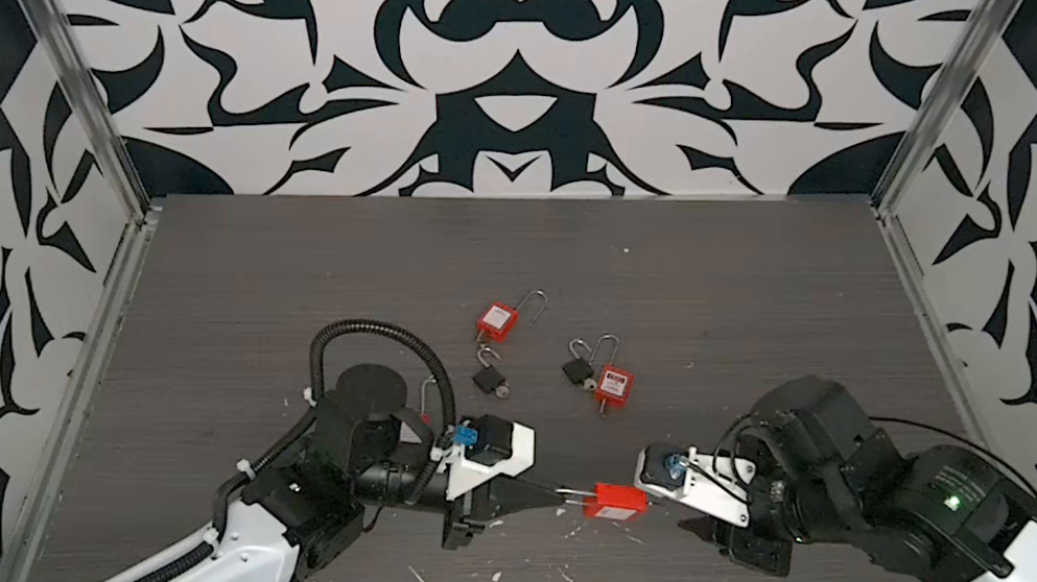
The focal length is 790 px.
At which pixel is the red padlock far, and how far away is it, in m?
(497, 319), 1.081 m
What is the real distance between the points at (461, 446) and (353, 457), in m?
0.084
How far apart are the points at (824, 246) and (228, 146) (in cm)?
92.5
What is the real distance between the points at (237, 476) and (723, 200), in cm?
90.9
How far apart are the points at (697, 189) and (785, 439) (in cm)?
77.8
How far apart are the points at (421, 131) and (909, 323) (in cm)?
75.5
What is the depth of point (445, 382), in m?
0.594
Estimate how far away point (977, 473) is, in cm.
49.9
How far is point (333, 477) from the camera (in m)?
0.627
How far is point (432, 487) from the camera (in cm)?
65.7
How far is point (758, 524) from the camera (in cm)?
62.1
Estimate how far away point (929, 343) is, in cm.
111.3
